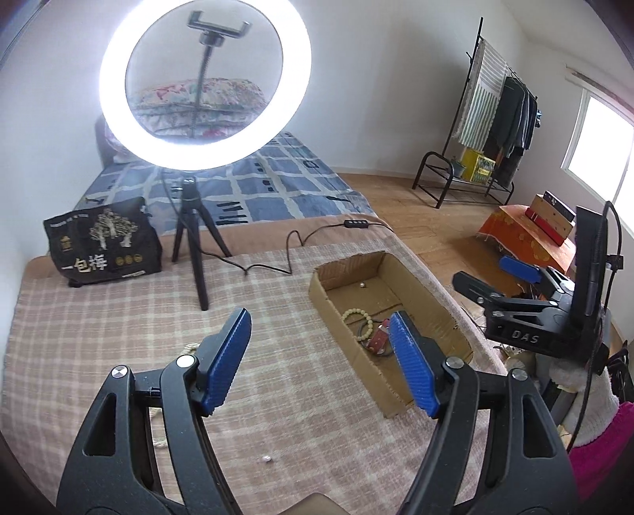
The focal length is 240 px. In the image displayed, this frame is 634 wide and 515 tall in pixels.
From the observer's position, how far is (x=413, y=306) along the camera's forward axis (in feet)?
1.362

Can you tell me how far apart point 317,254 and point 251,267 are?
0.142 meters

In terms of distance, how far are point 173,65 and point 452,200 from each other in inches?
91.22

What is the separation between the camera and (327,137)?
1613 millimetres

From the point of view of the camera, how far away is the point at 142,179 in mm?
672

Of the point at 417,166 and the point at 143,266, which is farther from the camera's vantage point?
the point at 417,166

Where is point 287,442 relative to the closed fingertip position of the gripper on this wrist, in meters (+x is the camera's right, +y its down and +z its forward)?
(-0.036, 0.198, 0.095)

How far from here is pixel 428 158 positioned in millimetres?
1863

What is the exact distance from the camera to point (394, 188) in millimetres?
1828

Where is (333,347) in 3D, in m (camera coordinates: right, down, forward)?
(0.024, 0.148, 0.349)

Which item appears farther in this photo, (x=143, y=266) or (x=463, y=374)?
(x=143, y=266)

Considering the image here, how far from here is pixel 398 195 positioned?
1.739 m

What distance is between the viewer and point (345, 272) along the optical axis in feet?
1.428

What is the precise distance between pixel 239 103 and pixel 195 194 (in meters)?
0.718

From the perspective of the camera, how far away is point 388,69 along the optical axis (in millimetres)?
1363

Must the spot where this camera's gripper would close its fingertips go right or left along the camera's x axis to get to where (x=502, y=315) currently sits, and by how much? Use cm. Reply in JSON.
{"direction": "right", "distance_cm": 12.9}

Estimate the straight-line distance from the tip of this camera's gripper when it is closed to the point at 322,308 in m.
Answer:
0.247

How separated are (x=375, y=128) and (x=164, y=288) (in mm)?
1802

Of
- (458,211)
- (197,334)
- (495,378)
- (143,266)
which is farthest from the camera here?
(458,211)

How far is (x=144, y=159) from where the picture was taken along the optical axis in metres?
0.236

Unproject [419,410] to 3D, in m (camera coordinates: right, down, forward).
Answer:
(0.148, 0.235, 0.278)

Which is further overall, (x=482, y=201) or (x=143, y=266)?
(x=482, y=201)

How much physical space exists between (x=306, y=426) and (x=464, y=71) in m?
2.613

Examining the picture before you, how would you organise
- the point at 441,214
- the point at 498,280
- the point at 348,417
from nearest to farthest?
the point at 348,417
the point at 498,280
the point at 441,214

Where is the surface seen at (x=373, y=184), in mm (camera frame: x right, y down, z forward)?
(423, -499, 1796)

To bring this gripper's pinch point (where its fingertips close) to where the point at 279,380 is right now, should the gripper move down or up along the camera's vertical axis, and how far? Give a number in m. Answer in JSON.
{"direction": "down", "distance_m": 0.141}

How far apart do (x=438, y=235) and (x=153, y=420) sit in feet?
5.111
